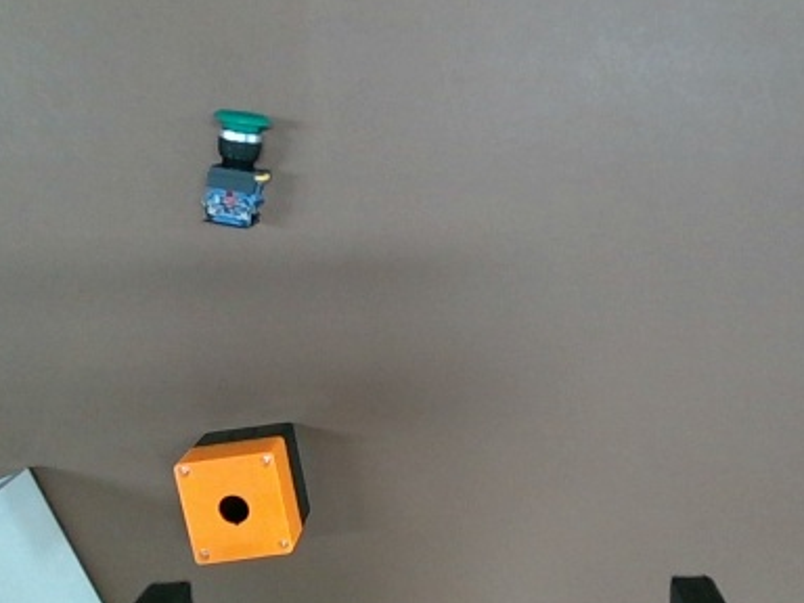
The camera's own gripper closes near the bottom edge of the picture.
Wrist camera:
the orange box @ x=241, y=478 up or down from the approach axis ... down
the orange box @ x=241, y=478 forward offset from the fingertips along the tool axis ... 396 mm
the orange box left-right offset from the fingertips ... 157 mm to the left
